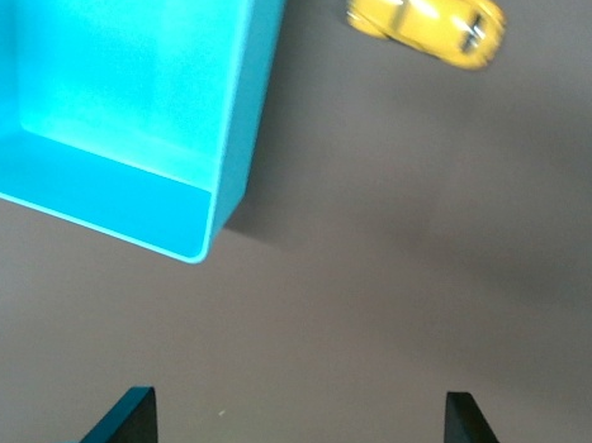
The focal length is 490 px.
In a selfie-style mirrored version of this photo, is the turquoise bin at pixel 98,53 on the left side?
no
If air were blown at the turquoise bin at pixel 98,53 from the photo's middle outward, which way would the turquoise bin at pixel 98,53 be pushed, right or left?
left
If each half of the frame held a separate inventory, which half's inventory, right or left, would be missing the yellow car at pixel 450,24?
left
Gust hitting the yellow car at pixel 450,24 on its outward-facing side: would it move right or left in the photo?
left
